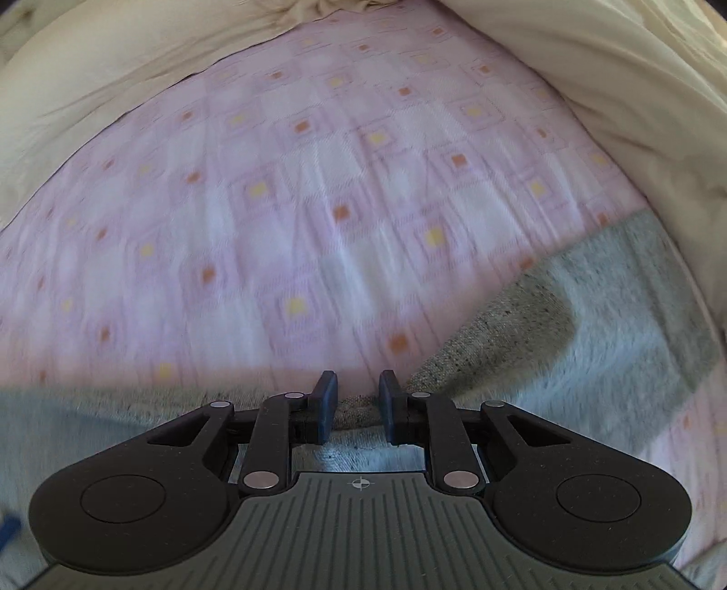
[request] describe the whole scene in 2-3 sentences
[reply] The camera looks down past a black gripper at a pale pink sheet printed with small squares. A grey piece of fabric lies across the lower part and up the right side, partly behind the gripper. Cream-colored fabric is bunched along the top left and top right.
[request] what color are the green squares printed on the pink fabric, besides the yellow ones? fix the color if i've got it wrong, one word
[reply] Orange
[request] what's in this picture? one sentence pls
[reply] A black two-finger gripper is over a grey cloth lying on a pale pink patterned sheet, with cream fabric around the edges.
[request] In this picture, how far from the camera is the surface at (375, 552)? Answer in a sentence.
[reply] Relative to the camera, the surface at (375, 552) sits at a depth of 4.1cm.
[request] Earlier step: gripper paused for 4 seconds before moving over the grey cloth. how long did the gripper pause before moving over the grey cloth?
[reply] 4 seconds
